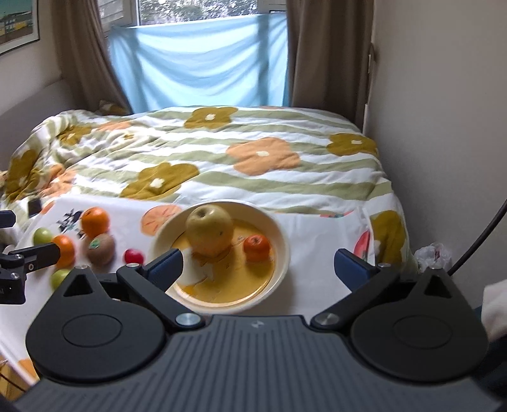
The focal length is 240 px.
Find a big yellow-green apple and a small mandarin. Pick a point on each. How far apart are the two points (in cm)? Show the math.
Big yellow-green apple: at (209, 234), depth ≈ 31.4 cm
Small mandarin: at (256, 248), depth ≈ 32.2 cm
Gap in the image plane ≈ 6.6 cm
Depth gap = 32.2 - 31.4 = 0.8 cm
Straight-line distance = sqrt(gap in the image plane^2 + depth gap^2) = sqrt(6.6^2 + 0.8^2) = 6.6 cm
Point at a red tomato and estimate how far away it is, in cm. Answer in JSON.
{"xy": [133, 256], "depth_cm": 31.7}
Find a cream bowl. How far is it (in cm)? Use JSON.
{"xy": [282, 254], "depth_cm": 32.0}
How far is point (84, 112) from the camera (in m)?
1.291
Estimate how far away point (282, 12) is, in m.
1.158
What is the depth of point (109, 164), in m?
0.928
